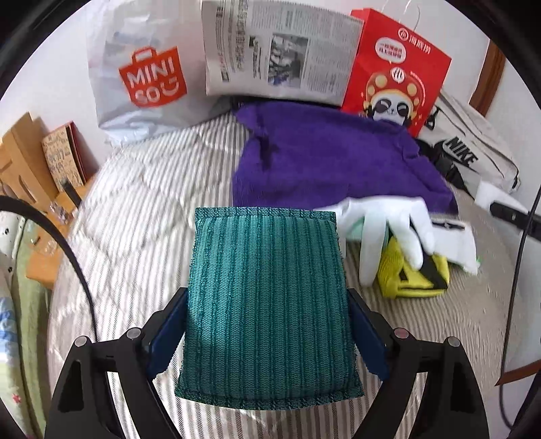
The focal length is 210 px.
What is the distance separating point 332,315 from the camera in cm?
9.4

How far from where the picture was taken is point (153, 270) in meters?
0.18

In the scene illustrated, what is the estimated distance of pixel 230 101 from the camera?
33.0 cm

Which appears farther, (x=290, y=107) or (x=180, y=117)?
(x=290, y=107)

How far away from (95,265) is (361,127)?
48.3cm

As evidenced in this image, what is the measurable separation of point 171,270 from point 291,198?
0.467 ft

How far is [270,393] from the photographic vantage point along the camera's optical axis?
0.07 meters

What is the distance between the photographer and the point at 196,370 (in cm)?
7.7

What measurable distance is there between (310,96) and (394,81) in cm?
18.7

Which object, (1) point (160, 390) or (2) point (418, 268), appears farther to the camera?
(2) point (418, 268)

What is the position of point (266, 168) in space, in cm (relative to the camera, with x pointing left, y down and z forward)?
(0.1, -7.0, 21.5)

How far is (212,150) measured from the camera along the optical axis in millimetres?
281

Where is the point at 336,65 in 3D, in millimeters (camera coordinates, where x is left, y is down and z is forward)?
(-124, -303, 263)

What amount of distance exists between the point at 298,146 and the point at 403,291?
0.808 feet

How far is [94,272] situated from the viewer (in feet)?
0.54

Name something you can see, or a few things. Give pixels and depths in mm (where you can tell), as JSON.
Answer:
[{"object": "Miniso bag", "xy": [145, 78], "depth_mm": 181}, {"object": "striped bedding", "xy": [142, 216], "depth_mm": 210}, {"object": "yellow cloth", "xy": [415, 276], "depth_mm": 180}, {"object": "white glove", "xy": [374, 236], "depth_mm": 183}, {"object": "newspaper", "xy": [277, 50]}]

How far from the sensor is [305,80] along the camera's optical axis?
29.0 centimetres
